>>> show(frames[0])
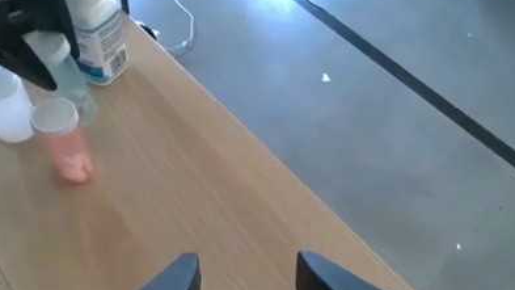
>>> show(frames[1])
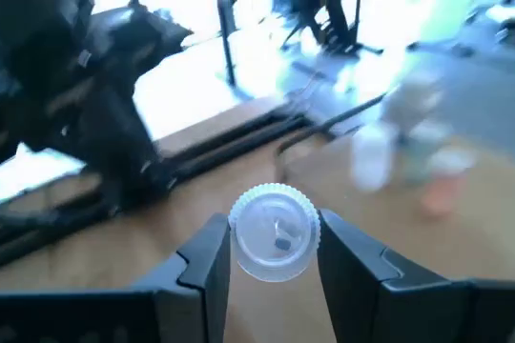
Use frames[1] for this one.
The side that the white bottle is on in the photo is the right.
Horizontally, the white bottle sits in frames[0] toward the left.
